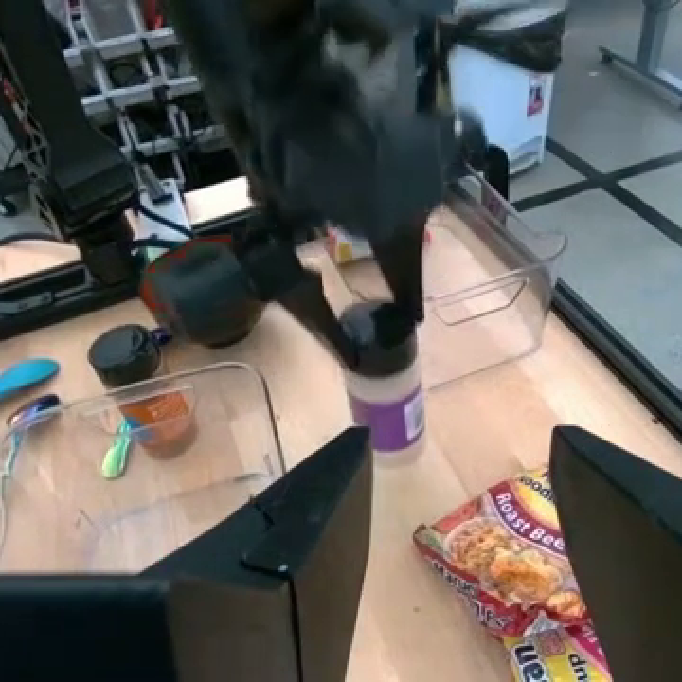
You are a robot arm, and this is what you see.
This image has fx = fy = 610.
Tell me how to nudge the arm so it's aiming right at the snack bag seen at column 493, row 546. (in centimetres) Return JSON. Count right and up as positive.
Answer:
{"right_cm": 4.2, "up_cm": -17.6}
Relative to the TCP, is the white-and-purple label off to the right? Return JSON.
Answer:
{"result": false}
